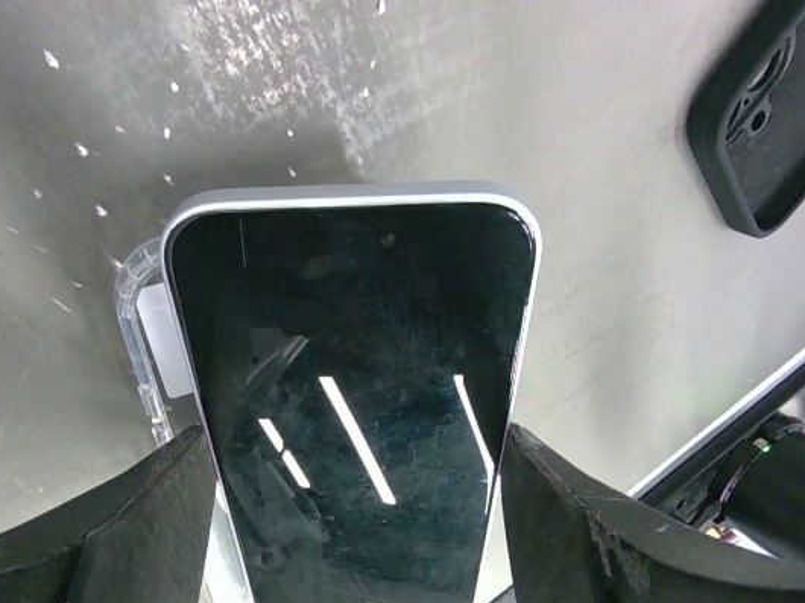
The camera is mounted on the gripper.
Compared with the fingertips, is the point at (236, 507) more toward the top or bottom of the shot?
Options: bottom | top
bottom
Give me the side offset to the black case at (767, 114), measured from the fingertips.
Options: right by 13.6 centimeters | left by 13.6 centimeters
right by 13.6 centimeters
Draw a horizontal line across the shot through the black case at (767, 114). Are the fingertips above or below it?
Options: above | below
below
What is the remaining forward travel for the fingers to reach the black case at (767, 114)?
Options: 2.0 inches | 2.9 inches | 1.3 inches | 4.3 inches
4.3 inches
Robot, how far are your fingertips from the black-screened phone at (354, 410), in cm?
2.0 centimeters
